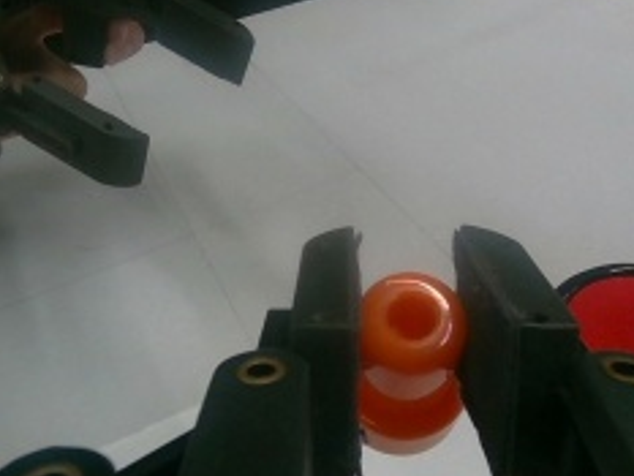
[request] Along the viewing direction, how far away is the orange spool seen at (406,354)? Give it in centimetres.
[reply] 8.9
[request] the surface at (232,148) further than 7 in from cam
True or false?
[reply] true
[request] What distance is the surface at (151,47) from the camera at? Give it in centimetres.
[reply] 46.8
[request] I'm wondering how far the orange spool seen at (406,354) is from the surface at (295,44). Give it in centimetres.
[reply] 39.0
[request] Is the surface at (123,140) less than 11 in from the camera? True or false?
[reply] true
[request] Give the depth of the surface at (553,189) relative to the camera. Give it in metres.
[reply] 0.280
